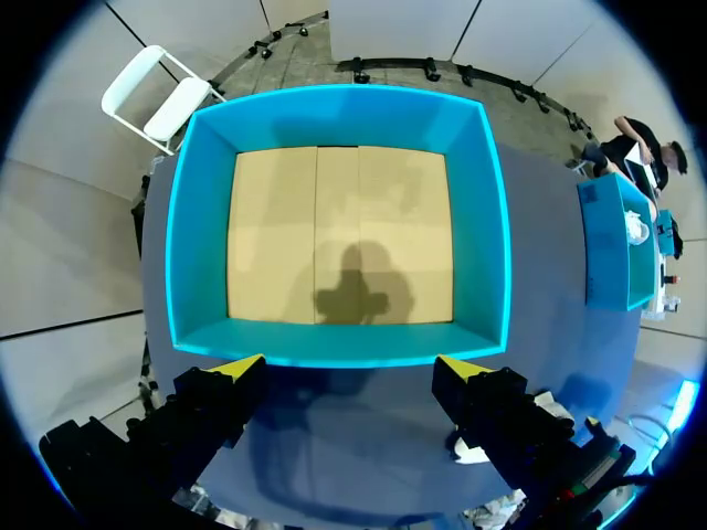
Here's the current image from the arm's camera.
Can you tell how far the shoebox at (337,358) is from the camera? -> 211 mm
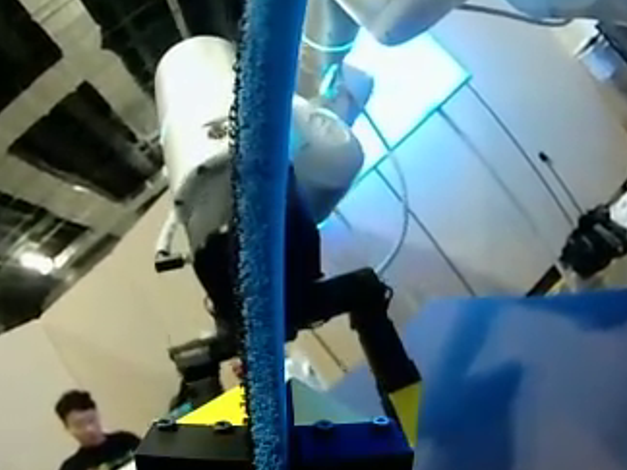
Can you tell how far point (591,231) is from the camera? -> 1888 mm
